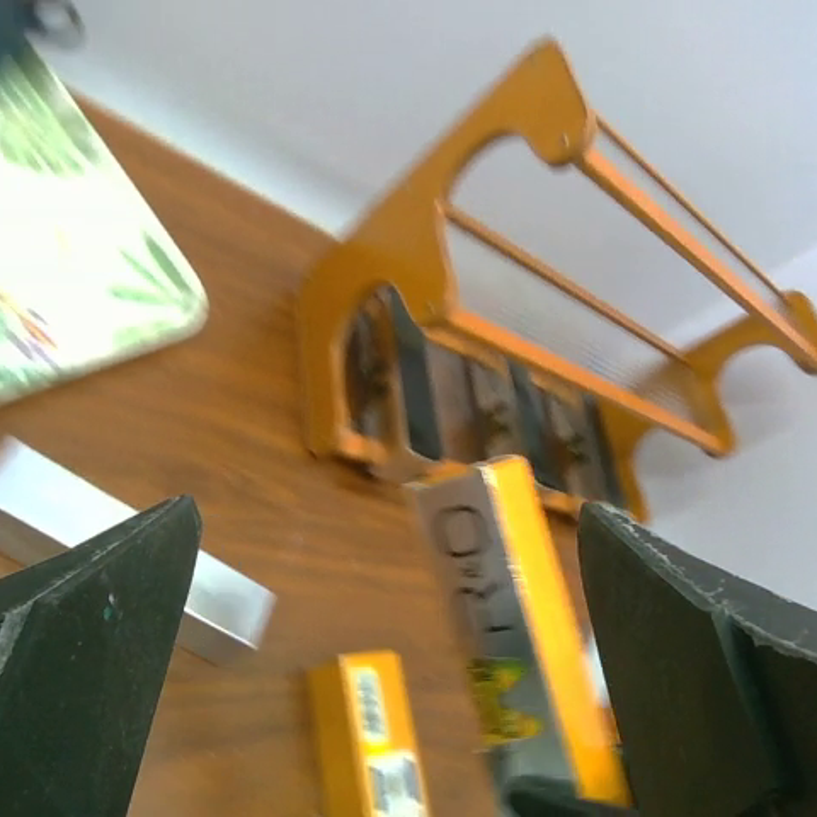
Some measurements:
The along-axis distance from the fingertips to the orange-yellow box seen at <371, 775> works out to 22 mm.
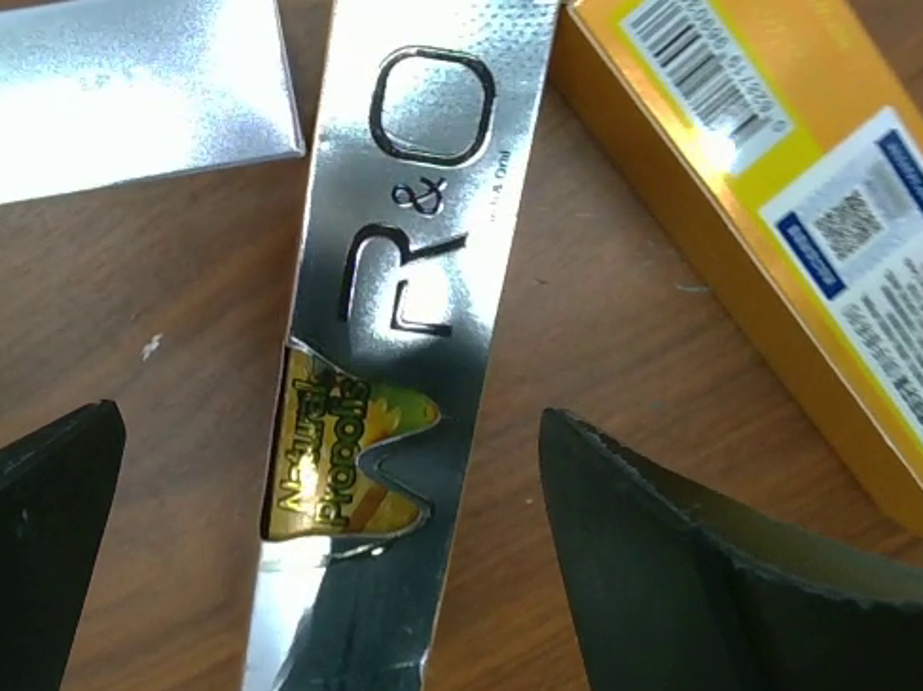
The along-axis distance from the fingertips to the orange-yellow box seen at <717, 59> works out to 62 mm.
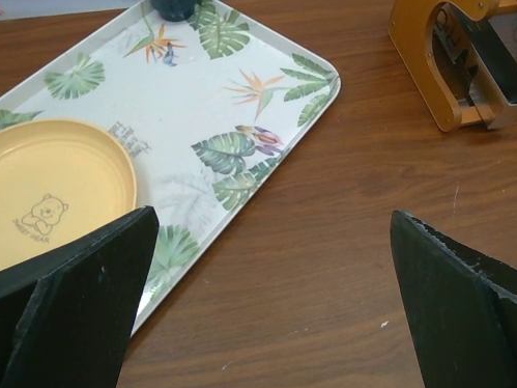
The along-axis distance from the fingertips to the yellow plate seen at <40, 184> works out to 172 mm.
